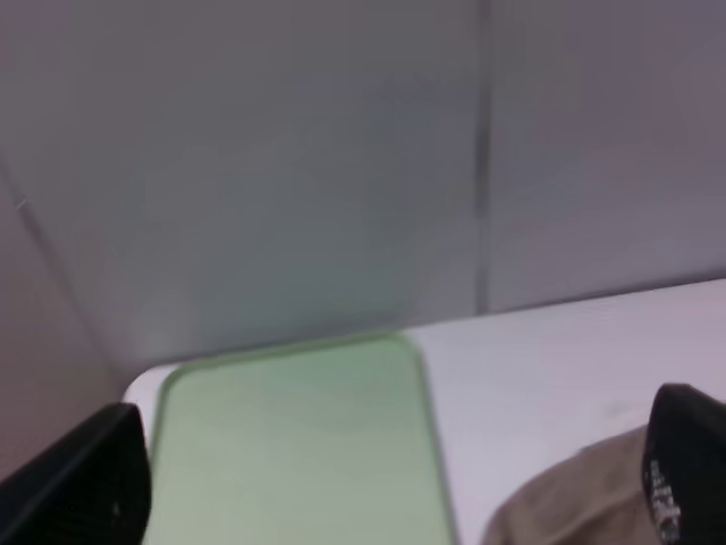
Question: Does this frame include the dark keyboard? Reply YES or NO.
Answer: NO

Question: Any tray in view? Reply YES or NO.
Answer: YES

